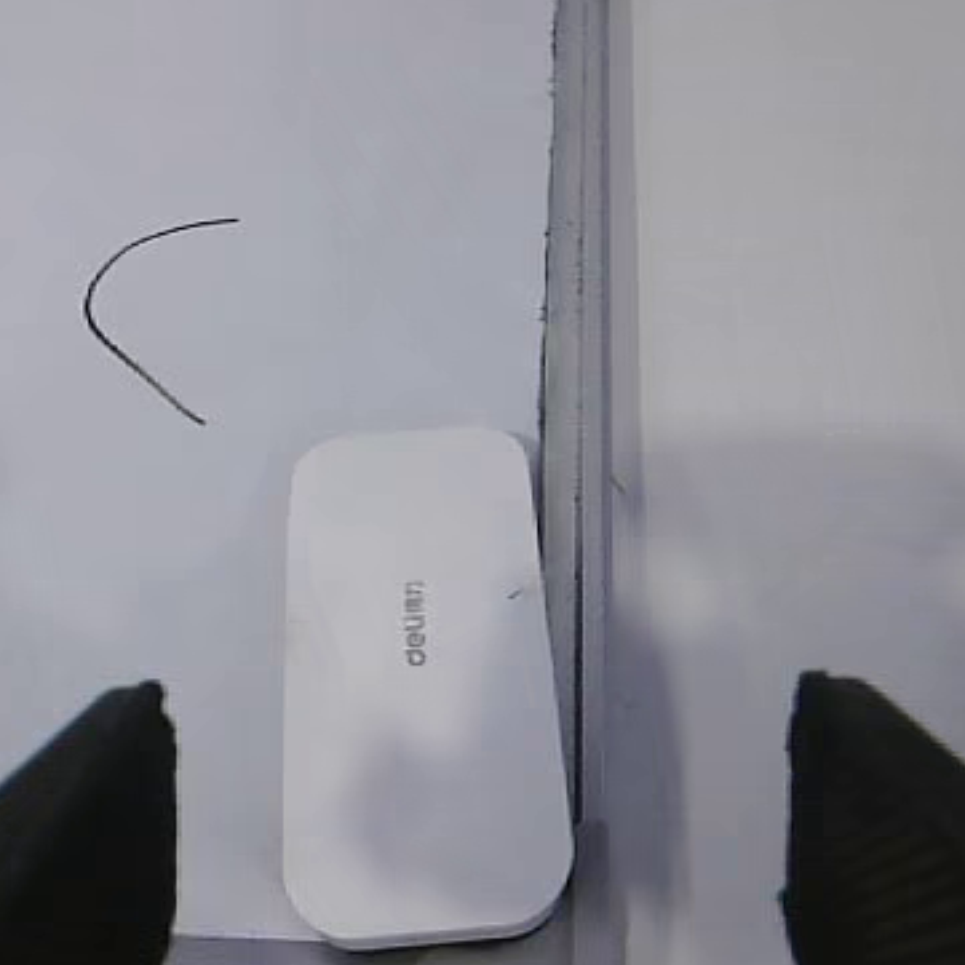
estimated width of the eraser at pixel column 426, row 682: 2.4 inches
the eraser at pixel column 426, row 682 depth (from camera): 11.9 inches
